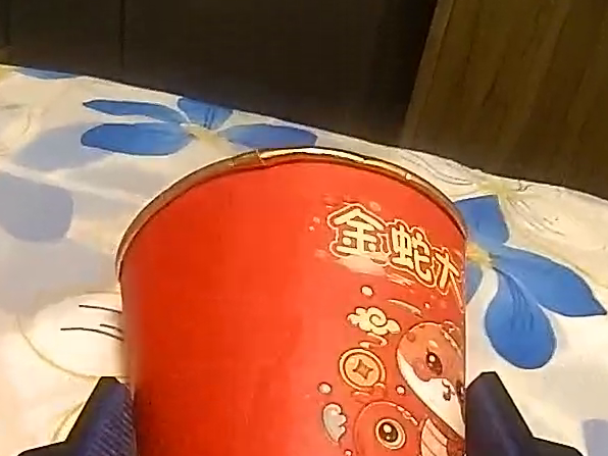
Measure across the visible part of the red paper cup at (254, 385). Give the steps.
Real size: about 6.2 cm
Endpoints: (133, 390), (464, 377)
Size in the image = sqrt((464 - 133)^2 + (390 - 377)^2) = 331 px
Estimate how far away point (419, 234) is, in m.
0.123
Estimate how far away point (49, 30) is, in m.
0.912
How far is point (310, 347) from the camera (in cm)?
10.1
